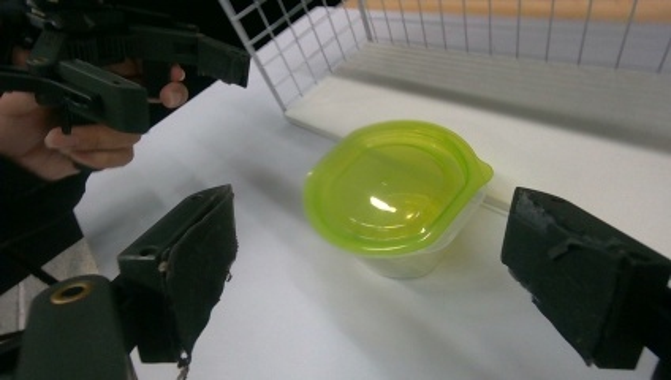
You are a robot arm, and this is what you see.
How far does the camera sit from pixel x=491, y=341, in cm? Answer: 19 cm
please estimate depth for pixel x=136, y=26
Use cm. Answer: 22 cm
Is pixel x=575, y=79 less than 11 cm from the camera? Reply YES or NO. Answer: NO
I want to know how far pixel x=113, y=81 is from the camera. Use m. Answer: 0.17 m
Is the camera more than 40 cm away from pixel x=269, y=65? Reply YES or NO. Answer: YES
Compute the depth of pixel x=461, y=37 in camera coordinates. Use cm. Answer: 37 cm
